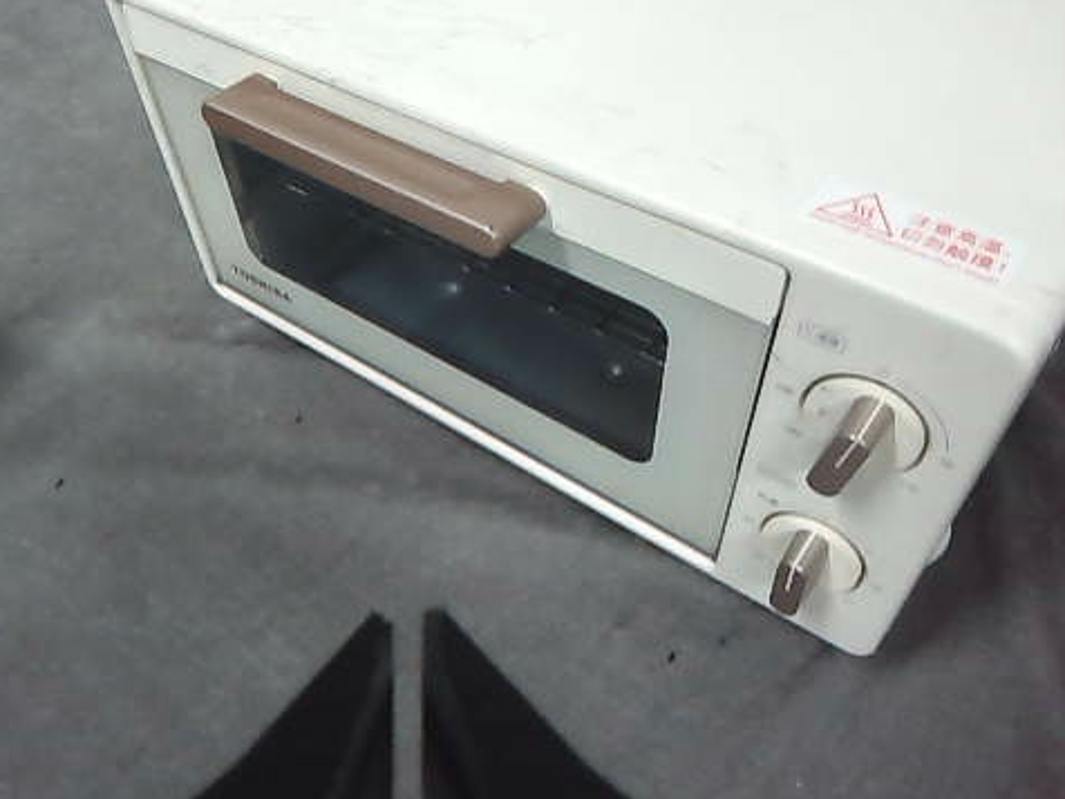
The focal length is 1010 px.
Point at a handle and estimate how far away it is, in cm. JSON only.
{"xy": [477, 211], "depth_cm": 32.3}
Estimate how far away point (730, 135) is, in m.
0.31
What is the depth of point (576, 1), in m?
0.37
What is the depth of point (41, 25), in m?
0.80
